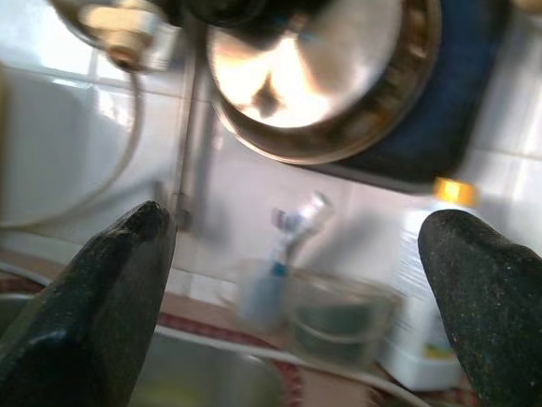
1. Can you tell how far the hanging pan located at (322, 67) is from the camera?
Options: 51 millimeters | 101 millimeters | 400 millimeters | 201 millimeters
400 millimeters
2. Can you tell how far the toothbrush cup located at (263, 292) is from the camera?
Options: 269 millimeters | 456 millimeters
456 millimeters
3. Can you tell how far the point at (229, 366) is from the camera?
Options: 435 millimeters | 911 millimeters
435 millimeters
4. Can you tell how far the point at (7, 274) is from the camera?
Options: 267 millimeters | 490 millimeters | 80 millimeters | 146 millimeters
490 millimeters
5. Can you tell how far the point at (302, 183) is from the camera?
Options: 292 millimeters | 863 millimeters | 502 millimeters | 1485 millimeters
502 millimeters
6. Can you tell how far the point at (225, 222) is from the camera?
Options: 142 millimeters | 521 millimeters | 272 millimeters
521 millimeters
